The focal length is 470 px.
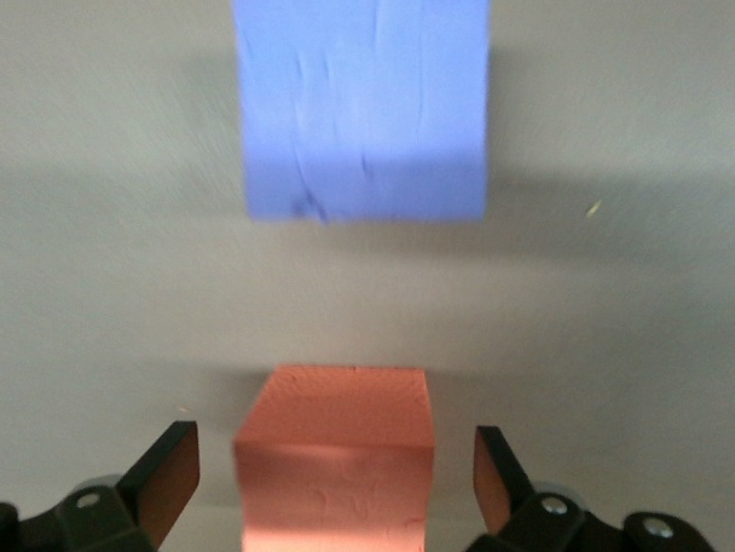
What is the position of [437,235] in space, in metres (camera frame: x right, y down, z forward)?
(0.027, -0.016, 0.181)

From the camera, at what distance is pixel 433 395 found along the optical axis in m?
0.195

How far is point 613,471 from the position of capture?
197mm

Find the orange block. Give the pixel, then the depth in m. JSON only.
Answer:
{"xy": [336, 458], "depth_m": 0.136}

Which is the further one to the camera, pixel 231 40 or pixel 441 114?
pixel 231 40

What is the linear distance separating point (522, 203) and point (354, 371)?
0.093m

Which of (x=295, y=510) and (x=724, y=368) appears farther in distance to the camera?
(x=724, y=368)

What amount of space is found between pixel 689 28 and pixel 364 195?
13.7 centimetres

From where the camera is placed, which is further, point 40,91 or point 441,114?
point 40,91

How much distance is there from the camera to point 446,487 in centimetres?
20.3

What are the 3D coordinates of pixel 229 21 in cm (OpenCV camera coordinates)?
(-5.1, -9.3, 17.0)

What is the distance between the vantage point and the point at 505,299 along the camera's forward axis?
18.5 cm

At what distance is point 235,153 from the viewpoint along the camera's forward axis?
0.179 metres

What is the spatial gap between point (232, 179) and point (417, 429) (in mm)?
114

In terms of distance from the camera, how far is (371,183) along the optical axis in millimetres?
121

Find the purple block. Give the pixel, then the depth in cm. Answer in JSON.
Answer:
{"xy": [363, 99], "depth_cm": 11.7}

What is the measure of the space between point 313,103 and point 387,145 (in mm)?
21

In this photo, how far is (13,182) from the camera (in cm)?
18.6

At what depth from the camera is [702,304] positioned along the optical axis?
18.1cm
